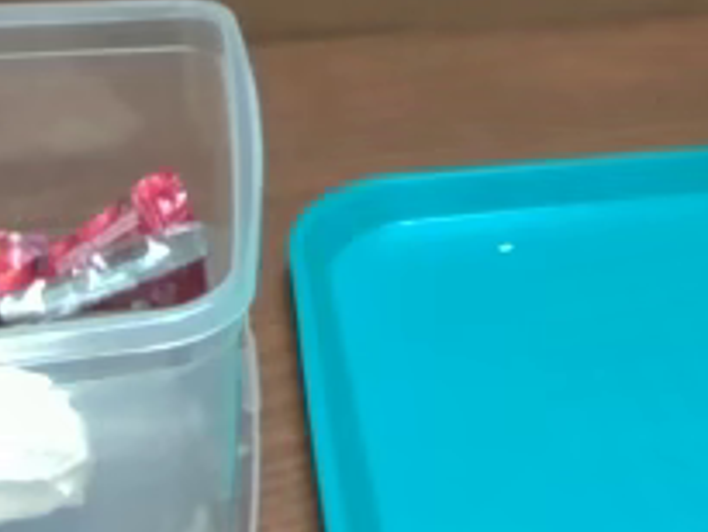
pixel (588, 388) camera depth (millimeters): 369
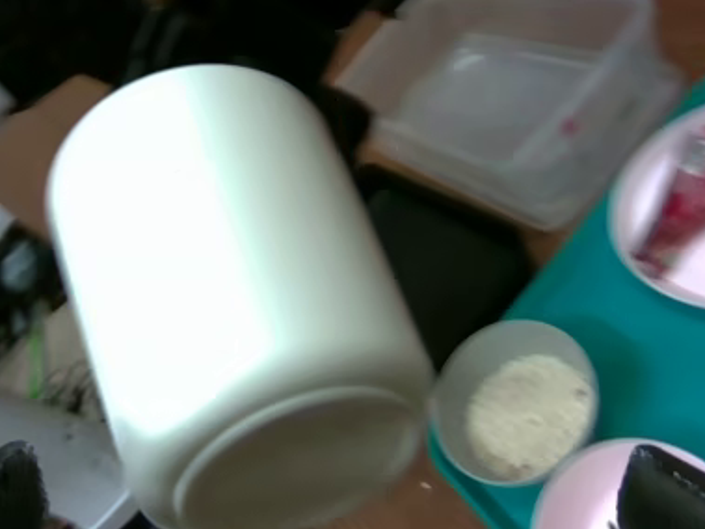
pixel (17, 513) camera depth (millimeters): 87
